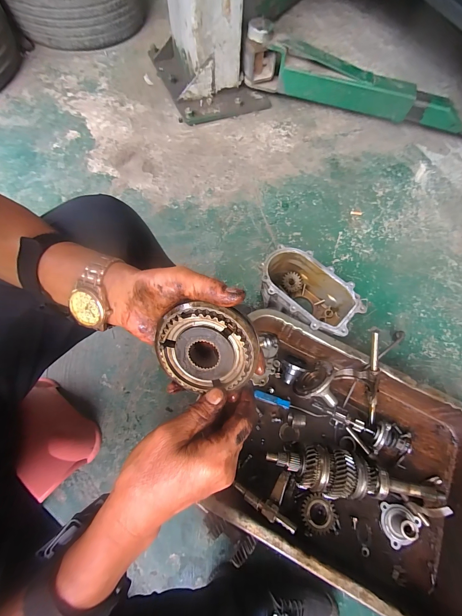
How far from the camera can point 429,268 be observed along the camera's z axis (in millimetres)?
848

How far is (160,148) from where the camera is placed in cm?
103.6

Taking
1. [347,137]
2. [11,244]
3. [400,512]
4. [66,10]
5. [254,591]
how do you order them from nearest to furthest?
1. [11,244]
2. [254,591]
3. [400,512]
4. [347,137]
5. [66,10]

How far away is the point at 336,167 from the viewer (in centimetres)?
103.3

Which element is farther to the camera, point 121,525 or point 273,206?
point 273,206

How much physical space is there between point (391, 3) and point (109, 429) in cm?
213.9

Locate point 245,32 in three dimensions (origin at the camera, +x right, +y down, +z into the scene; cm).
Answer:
(5.6, -92.6, 100.0)

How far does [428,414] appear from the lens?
0.63 m

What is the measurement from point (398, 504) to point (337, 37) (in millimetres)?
1878

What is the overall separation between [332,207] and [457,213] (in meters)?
0.44

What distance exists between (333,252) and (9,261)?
2.642ft

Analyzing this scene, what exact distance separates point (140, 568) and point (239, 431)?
0.56 metres

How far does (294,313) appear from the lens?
65.7 centimetres

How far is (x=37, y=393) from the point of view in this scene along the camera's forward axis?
59.1 centimetres

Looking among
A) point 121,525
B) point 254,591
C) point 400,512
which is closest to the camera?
point 121,525

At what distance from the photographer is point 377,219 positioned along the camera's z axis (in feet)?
3.05

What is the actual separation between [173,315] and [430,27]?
74.64 inches

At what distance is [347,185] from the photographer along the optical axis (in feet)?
3.26

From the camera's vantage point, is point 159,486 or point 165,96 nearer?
point 159,486

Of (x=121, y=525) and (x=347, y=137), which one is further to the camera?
(x=347, y=137)

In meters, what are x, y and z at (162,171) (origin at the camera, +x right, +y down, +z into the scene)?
(-0.232, -0.463, 0.992)

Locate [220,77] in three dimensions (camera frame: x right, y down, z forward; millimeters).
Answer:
(-32, -824, 1057)

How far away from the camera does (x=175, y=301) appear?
235 millimetres
